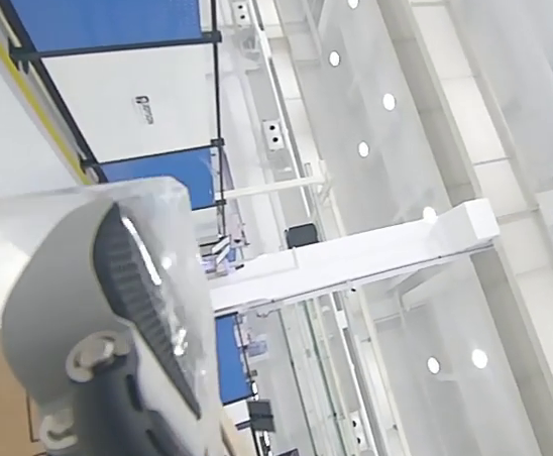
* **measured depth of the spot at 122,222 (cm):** 11.2
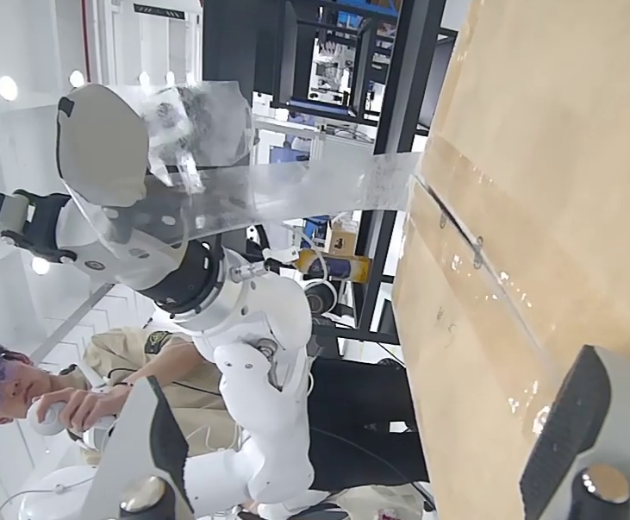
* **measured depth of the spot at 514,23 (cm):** 20.3
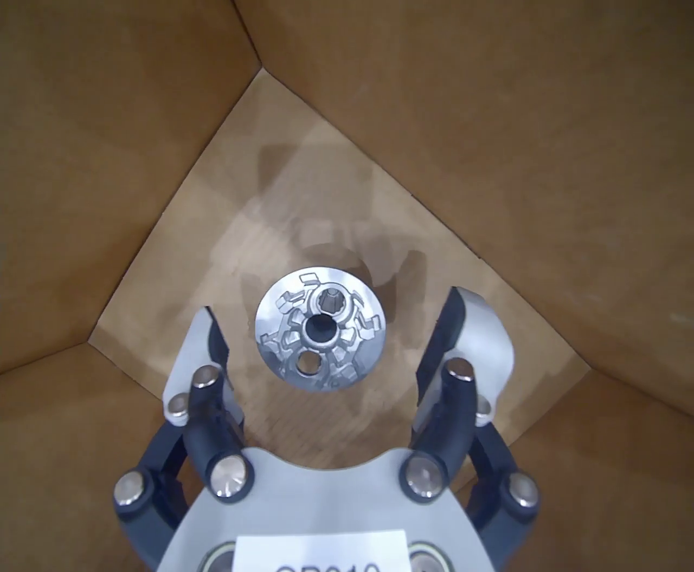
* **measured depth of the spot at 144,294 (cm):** 17.2
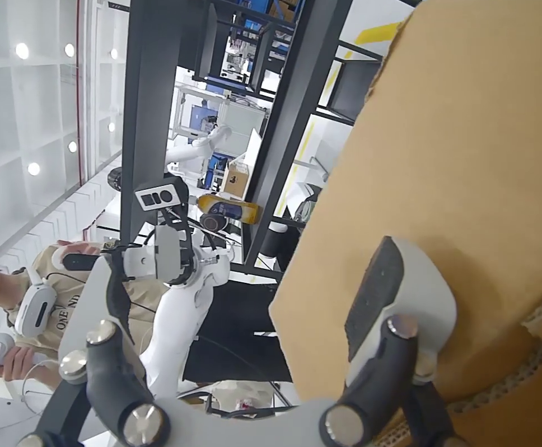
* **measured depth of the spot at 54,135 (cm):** 459.3
